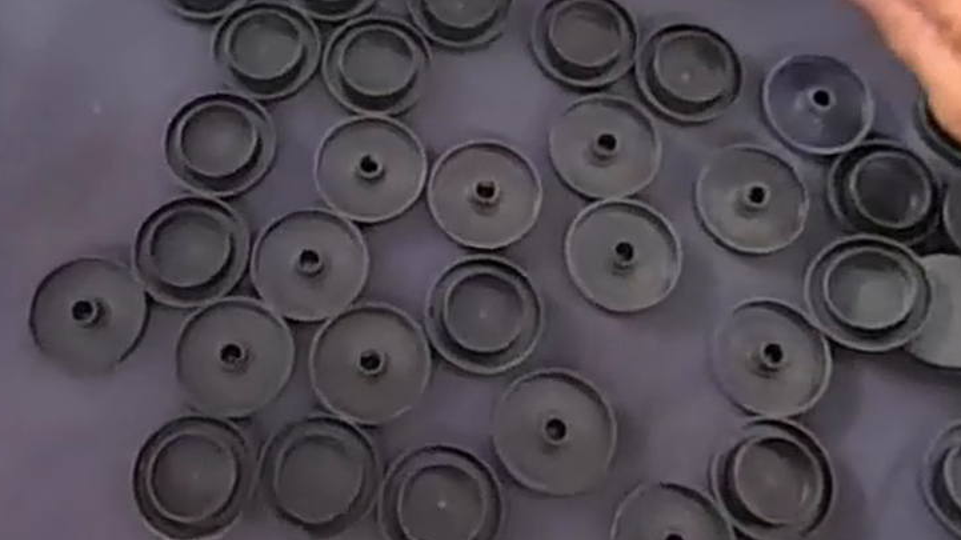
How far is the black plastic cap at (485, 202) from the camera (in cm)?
30.0
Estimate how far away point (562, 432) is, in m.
0.277
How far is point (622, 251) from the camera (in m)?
0.294
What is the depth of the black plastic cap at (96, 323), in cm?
28.7
